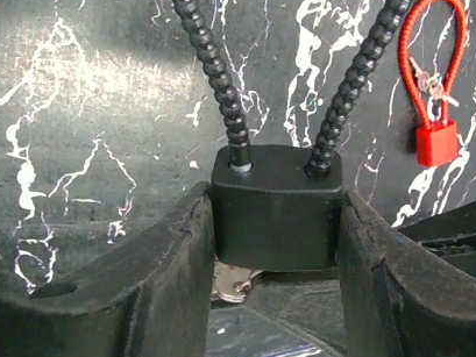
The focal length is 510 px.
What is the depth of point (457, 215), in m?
0.156
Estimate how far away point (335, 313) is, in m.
0.154
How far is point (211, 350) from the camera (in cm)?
40.2
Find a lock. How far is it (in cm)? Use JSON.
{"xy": [439, 135], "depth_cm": 40.2}
